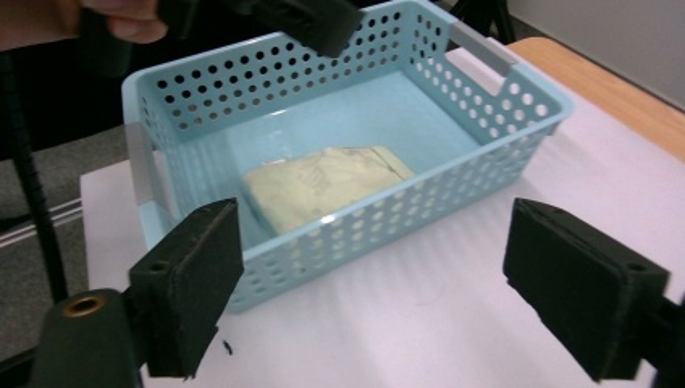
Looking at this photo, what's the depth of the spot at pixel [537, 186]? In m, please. About 0.305 m.
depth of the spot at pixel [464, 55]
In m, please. About 0.423 m.
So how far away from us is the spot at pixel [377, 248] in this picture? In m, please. About 0.275 m.
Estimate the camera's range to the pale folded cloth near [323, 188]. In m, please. About 0.288 m.
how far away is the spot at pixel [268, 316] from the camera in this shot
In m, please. About 0.251 m.
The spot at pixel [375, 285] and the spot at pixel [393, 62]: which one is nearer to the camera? The spot at pixel [375, 285].
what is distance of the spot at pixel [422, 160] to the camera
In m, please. About 0.327 m.
